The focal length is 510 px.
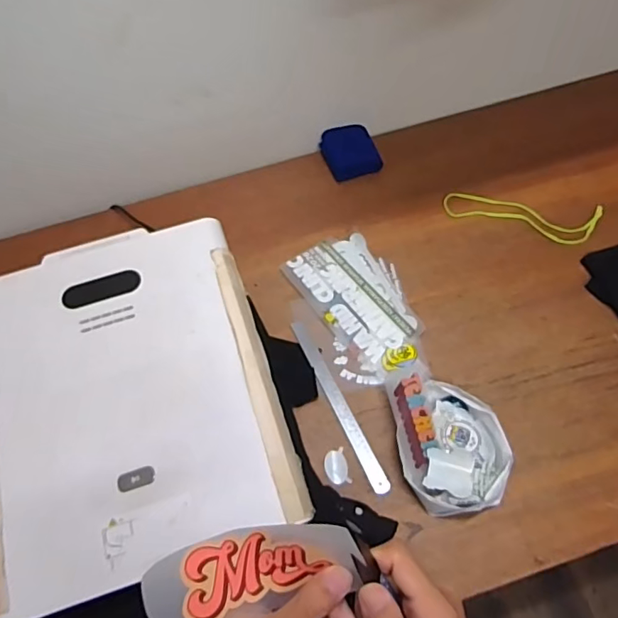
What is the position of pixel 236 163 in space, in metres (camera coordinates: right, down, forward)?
(-0.158, -0.317, 1.117)

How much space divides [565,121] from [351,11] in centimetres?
58.9

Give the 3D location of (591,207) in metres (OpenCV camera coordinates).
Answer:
(0.570, -0.202, 1.044)

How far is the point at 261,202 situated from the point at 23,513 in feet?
2.362

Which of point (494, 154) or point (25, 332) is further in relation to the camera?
point (494, 154)

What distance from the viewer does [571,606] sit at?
4.584ft

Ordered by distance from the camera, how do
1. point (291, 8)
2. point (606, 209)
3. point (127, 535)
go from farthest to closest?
1. point (606, 209)
2. point (291, 8)
3. point (127, 535)

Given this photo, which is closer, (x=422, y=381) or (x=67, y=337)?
(x=67, y=337)

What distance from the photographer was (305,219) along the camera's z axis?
1.066 meters

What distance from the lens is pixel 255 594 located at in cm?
30.2

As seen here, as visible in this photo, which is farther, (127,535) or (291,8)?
(291,8)

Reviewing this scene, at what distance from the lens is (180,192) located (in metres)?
1.123

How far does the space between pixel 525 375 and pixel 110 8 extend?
0.901 meters

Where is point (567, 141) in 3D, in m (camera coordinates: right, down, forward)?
(0.587, -0.380, 1.181)

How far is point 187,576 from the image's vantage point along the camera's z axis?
0.966 ft

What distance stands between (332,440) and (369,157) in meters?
0.620

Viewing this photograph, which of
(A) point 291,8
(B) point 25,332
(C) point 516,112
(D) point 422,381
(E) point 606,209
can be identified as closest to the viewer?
(B) point 25,332

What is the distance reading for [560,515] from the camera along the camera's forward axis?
2.557 feet

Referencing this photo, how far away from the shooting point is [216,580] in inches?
11.75

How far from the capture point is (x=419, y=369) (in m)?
0.885

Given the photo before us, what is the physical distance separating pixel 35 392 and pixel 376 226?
0.699 m

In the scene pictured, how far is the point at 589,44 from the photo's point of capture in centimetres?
125.6

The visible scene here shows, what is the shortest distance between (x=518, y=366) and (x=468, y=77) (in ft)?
2.232
